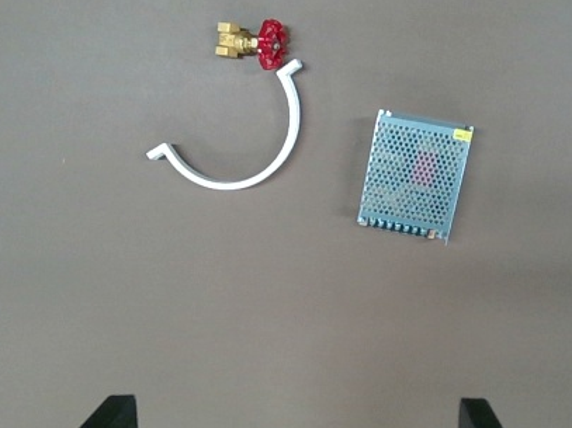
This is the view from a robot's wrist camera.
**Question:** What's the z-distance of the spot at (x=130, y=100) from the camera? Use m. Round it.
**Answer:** 0.64 m

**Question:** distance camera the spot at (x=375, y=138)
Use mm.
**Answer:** 565 mm

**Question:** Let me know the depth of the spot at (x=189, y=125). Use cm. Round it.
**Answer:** 63 cm

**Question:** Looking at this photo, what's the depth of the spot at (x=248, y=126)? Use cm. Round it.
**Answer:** 62 cm

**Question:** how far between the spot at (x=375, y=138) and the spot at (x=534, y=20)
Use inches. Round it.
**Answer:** 8 in

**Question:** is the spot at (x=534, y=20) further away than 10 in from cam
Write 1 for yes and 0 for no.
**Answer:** 1

